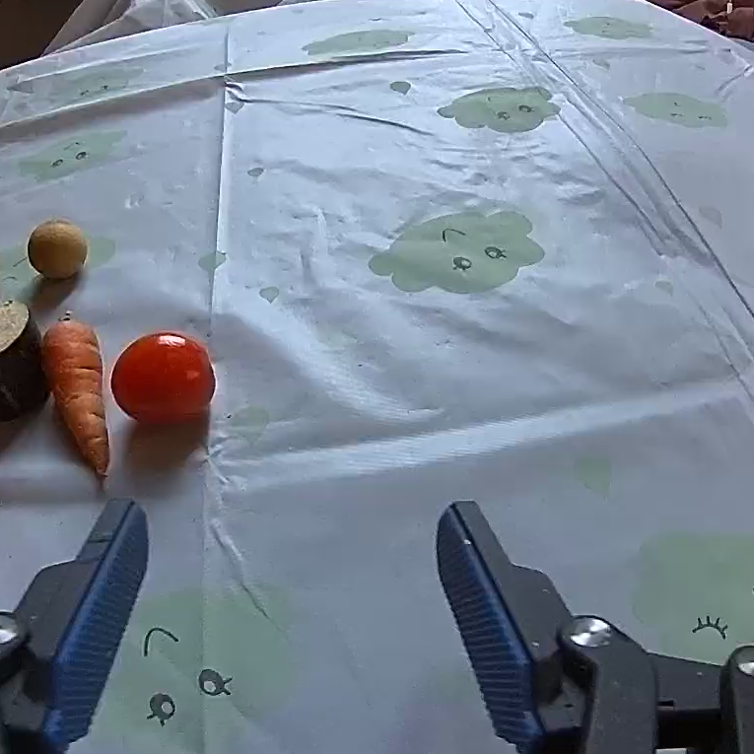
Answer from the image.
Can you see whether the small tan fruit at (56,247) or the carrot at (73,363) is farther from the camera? The small tan fruit
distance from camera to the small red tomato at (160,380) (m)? 0.172 m
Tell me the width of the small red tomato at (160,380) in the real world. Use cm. 3.1 cm
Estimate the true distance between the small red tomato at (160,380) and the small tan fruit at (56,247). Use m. 0.097 m
